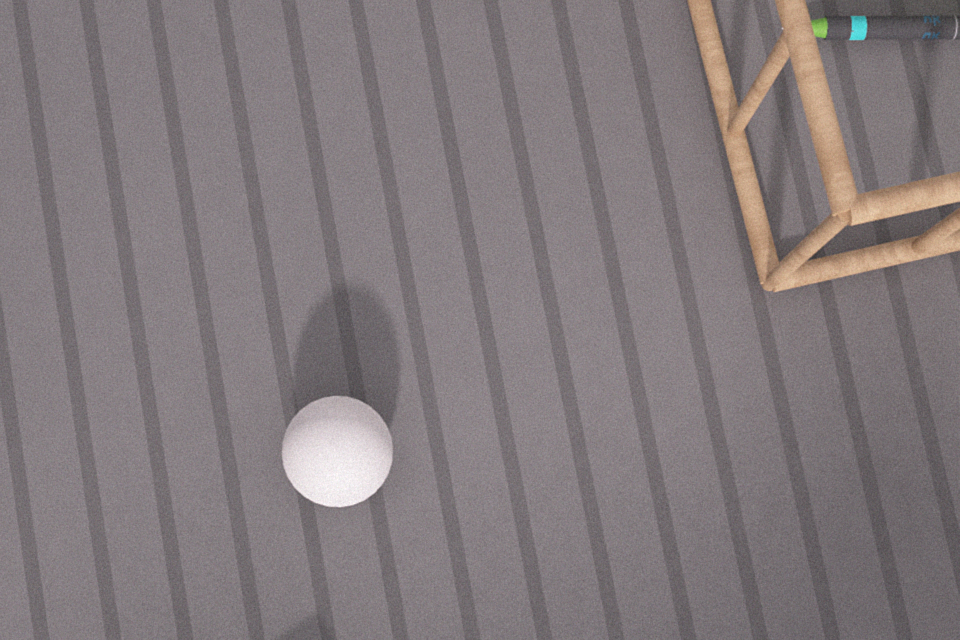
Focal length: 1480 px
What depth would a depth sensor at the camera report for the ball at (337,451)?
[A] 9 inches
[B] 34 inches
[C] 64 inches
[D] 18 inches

D

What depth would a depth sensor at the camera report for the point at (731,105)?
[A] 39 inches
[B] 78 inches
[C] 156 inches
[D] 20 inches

D

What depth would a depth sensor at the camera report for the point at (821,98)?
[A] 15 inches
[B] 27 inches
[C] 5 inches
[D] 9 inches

A

